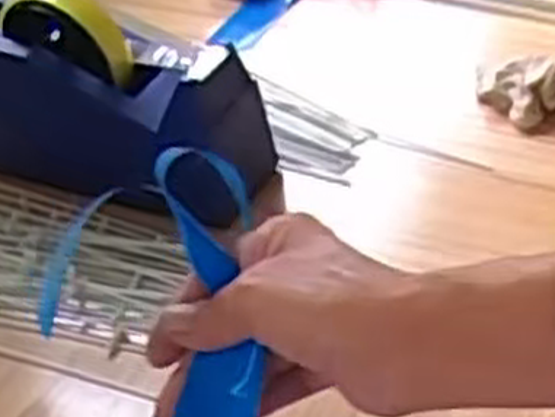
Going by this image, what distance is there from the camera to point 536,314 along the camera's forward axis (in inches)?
15.39

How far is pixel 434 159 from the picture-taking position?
2.264 ft

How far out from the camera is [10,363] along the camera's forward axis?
2.084 ft

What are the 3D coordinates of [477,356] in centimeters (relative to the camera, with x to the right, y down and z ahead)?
(7.1, 5.3, 40.5)

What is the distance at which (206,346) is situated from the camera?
1.571ft

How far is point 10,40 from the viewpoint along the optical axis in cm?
68.0

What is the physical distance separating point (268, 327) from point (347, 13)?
0.499 meters

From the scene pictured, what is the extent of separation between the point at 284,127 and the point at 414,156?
9.6 centimetres

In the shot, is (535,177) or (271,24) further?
(271,24)

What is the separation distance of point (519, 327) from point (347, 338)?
63mm

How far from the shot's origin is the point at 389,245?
2.135 ft

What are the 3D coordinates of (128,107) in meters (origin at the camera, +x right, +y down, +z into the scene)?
(-0.085, -0.058, 0.670)

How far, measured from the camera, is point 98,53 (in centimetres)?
67.9

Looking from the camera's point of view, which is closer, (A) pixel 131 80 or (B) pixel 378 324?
(B) pixel 378 324

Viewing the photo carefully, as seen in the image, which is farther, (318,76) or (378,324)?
(318,76)

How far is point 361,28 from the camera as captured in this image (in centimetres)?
89.3

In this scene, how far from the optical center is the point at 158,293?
64.6cm

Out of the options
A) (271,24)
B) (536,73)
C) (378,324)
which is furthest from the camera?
(271,24)

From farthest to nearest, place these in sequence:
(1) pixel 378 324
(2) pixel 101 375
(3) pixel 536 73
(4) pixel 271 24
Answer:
(4) pixel 271 24 > (3) pixel 536 73 > (2) pixel 101 375 > (1) pixel 378 324

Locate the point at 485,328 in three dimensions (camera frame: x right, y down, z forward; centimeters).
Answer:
(7.3, 4.2, 39.8)

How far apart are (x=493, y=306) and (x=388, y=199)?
0.897 ft

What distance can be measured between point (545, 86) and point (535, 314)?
33.7cm
